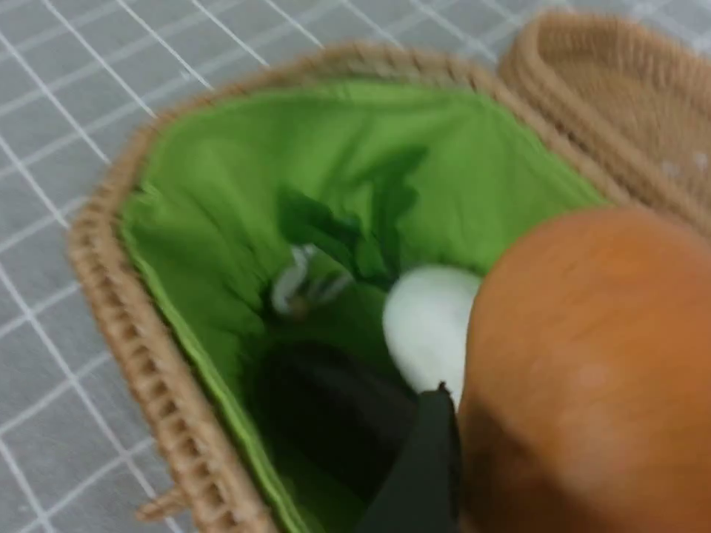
What is the distance between the camera and the surface at x=405, y=81? In centimetres, please. Round it.
=> 26 cm from the camera.
Which has the larger depth value, the surface at x=487, y=504 or the surface at x=130, y=235?
=> Farther: the surface at x=130, y=235
what is distance between the surface at x=405, y=81 and the surface at x=153, y=204
In centimetres, please. Round it.
=> About 11 cm, straight-line.
Tell me how far into the scene the surface at x=433, y=483 sits, measured from the camera. In centimetres, please. Round it.
=> Roughly 9 cm.
whats closer to the camera the surface at x=140, y=235 or the surface at x=222, y=28
=> The surface at x=140, y=235, it seems.
depth from camera for the surface at x=153, y=204
In centimetres, please. Round it.
=> It's 23 cm away.
Length of the straight line joining the surface at x=130, y=235 and the surface at x=433, y=483? In centimetres, please. Round it.
=> It's about 16 cm.
